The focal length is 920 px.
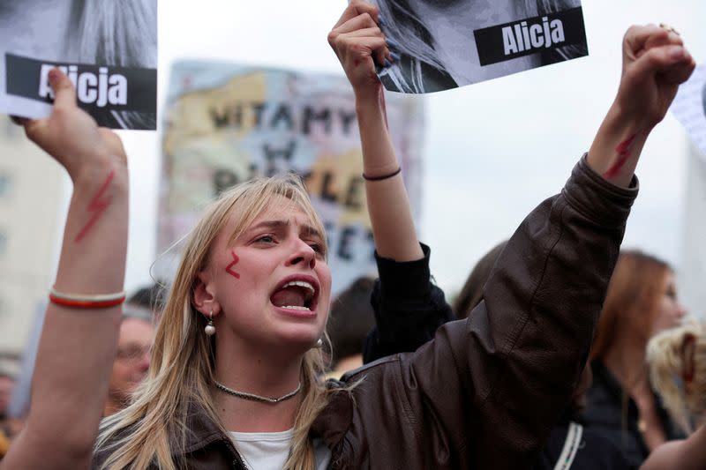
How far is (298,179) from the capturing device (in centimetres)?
271

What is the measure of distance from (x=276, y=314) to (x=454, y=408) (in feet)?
1.59

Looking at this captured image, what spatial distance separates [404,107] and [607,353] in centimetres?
246

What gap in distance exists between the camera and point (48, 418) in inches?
61.9

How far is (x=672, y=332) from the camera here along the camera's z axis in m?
3.63

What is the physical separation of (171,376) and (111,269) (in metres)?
0.79

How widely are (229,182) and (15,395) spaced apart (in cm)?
178

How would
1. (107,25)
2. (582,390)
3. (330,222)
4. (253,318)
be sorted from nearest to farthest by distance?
1. (107,25)
2. (253,318)
3. (582,390)
4. (330,222)

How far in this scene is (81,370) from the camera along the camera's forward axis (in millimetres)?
1596

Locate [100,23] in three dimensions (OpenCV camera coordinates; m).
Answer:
(-0.52, -0.43, 1.88)

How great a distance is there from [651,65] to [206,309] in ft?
4.18

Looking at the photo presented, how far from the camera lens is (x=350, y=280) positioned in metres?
5.71

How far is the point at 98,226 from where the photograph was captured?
5.44ft

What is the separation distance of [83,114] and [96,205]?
183 mm

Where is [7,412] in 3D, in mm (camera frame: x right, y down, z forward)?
(-2030, 1042, 5398)

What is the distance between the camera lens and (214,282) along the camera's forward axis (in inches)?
95.2

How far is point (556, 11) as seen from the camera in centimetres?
212

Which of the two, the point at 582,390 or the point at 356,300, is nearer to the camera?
the point at 582,390

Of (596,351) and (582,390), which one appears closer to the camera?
(582,390)

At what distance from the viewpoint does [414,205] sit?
586cm

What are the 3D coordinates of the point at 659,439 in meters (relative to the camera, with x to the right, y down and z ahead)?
(1.35, 0.90, 4.06)

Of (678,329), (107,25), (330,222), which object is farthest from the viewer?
(330,222)

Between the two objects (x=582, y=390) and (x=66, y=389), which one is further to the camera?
(x=582, y=390)
